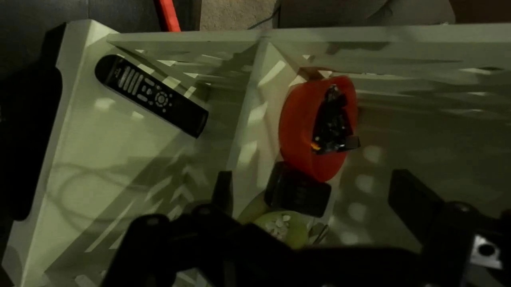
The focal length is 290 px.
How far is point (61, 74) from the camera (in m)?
0.46
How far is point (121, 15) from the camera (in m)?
0.55
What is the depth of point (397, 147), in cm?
40.9
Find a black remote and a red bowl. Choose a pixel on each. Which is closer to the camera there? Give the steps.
Black remote: at (121, 76), depth ≈ 45.1 cm
Red bowl: at (320, 166), depth ≈ 32.0 cm
Depths: 32.0 < 45.1
Closer: red bowl
